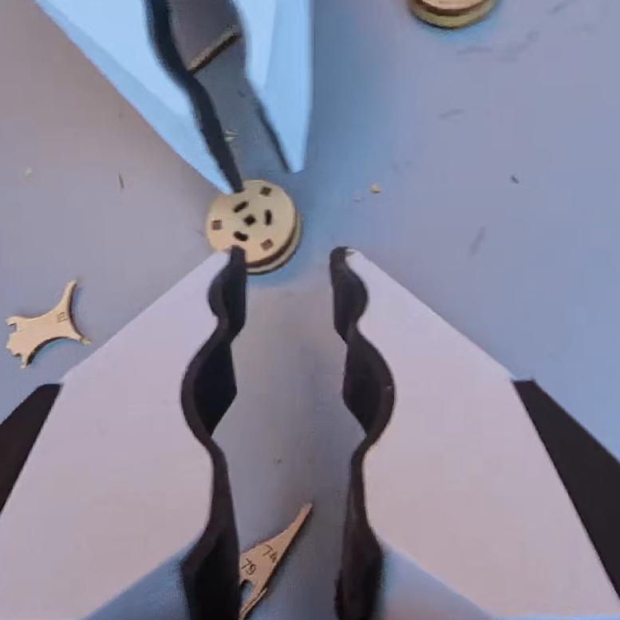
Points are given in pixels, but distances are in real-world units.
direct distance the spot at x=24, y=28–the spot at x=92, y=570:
9.0 inches
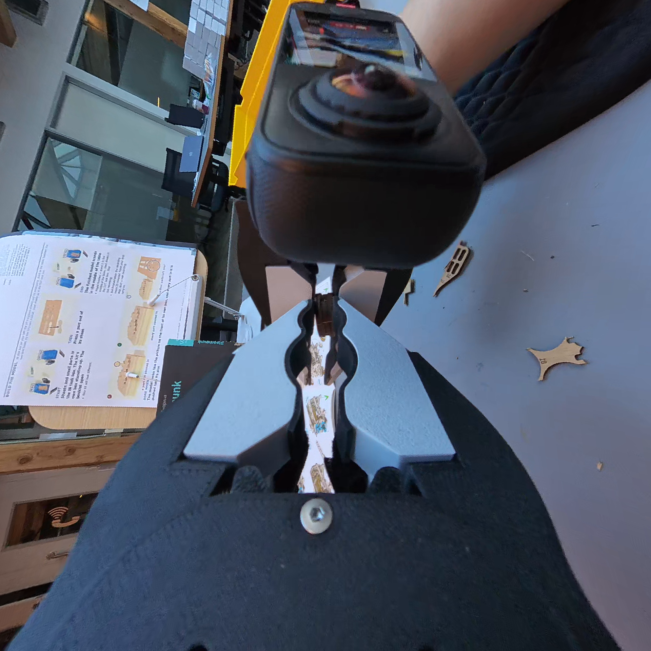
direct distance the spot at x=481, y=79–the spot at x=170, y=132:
230.1 inches
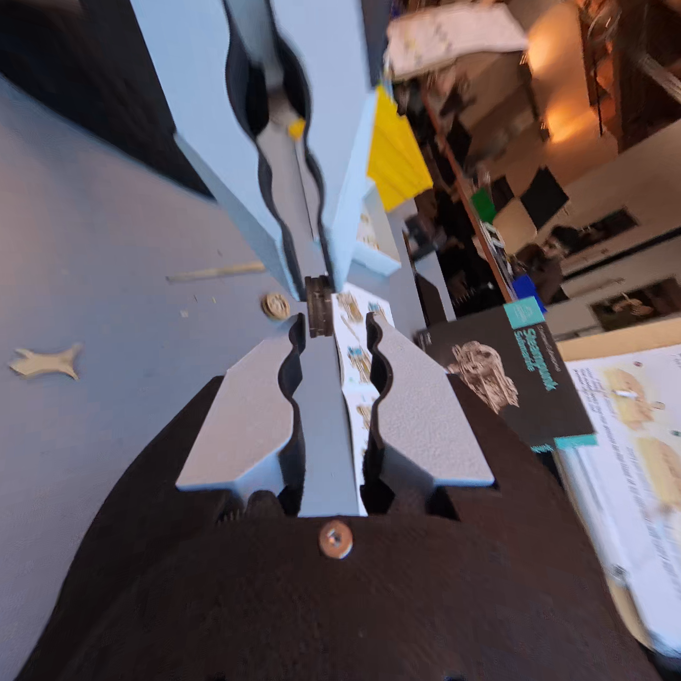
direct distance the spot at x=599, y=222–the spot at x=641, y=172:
28.2 inches
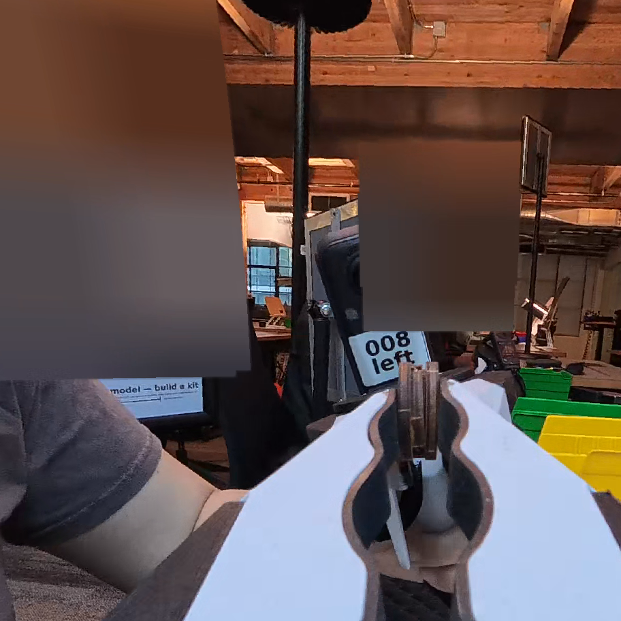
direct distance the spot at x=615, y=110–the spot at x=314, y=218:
192.4 inches
